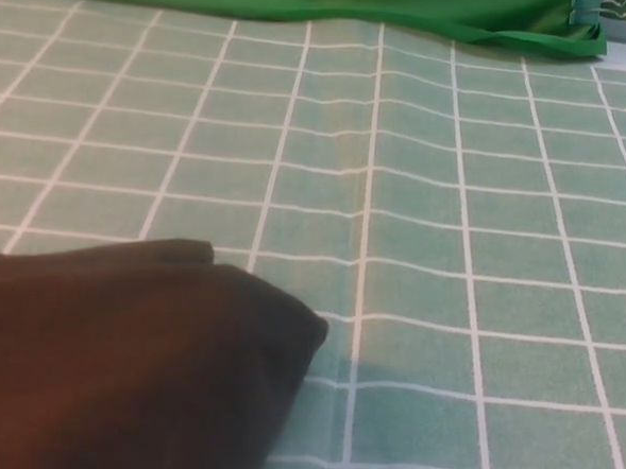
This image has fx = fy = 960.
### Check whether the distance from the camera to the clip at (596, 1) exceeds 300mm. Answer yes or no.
yes

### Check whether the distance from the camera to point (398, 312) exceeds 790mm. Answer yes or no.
no

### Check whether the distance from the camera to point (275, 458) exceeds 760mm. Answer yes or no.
no

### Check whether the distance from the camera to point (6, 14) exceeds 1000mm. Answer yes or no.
no

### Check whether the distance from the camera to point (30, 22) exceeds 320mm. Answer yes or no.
yes

